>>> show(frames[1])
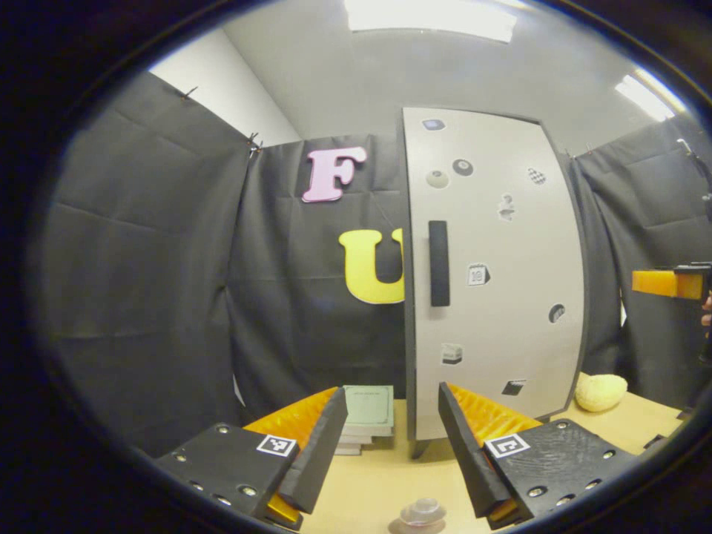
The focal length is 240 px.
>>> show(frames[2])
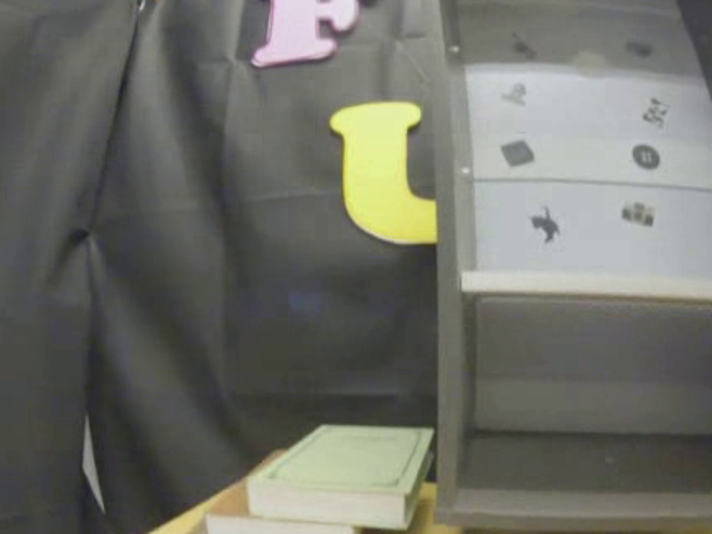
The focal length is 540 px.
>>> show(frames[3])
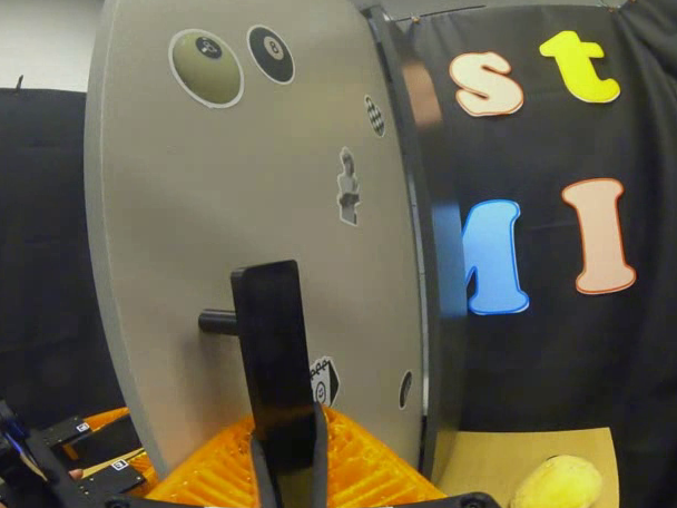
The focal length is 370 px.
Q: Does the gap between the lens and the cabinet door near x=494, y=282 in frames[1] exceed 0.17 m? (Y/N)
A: Y.
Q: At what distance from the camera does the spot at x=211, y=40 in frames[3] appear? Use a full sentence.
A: The camera is separated from the spot at x=211, y=40 in frames[3] by 0.134 m.
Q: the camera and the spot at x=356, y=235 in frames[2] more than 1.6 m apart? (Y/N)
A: N.
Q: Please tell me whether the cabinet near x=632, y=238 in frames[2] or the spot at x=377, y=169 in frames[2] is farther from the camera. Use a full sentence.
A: Looking at the cabinet near x=632, y=238 in frames[2] and the spot at x=377, y=169 in frames[2], the one further back is the spot at x=377, y=169 in frames[2].
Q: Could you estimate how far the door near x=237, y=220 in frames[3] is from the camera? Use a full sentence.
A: The door near x=237, y=220 in frames[3] lies at roughly 0.141 m from the camera.
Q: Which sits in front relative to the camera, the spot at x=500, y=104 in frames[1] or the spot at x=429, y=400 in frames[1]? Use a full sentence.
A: Of the spot at x=429, y=400 in frames[1] and the spot at x=500, y=104 in frames[1], the one nearer the lens is the spot at x=429, y=400 in frames[1].
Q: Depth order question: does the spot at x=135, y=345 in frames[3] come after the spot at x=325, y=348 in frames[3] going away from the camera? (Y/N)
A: N.
